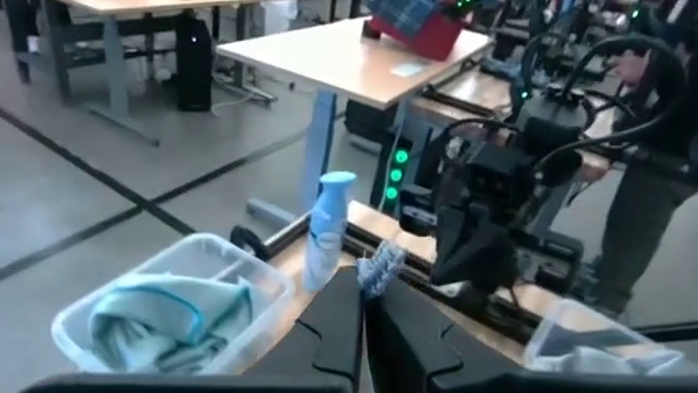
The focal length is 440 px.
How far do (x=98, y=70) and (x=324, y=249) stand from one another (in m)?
3.93

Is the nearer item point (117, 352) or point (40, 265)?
point (117, 352)

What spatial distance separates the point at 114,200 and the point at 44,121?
1.16m

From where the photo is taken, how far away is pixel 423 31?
215.0 cm

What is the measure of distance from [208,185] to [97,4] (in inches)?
48.13

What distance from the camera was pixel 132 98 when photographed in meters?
3.56

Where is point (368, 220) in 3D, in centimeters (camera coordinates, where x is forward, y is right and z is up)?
(104.2, 4.3, -5.8)

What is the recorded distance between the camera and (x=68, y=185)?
244.4cm

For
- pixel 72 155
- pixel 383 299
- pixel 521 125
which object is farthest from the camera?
pixel 72 155

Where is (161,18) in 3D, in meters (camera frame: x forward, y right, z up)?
(3.429, -1.482, 1.403)

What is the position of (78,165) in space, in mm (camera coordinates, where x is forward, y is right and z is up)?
(2635, -1679, 194)

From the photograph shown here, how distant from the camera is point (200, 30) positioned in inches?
133.90

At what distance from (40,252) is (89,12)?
1411mm

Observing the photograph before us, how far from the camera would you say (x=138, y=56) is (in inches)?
144.91

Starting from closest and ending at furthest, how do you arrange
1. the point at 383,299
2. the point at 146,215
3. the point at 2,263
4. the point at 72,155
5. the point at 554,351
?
the point at 383,299 → the point at 554,351 → the point at 2,263 → the point at 146,215 → the point at 72,155

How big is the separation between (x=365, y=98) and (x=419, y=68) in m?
0.58

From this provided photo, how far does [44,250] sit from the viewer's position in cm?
198.2

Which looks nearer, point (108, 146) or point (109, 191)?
point (109, 191)

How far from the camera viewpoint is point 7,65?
3.71 m

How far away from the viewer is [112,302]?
491mm

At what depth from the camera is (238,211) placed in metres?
2.54

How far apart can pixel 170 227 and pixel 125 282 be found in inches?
74.13

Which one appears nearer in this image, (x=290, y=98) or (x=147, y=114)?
(x=147, y=114)
